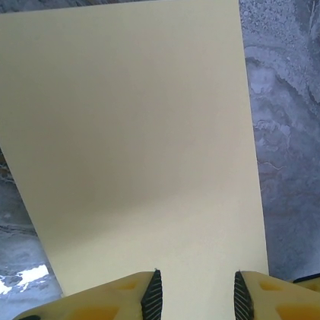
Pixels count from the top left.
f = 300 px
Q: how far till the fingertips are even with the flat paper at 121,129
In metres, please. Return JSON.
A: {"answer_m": 0.052}
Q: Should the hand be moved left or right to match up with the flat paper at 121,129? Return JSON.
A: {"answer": "left"}
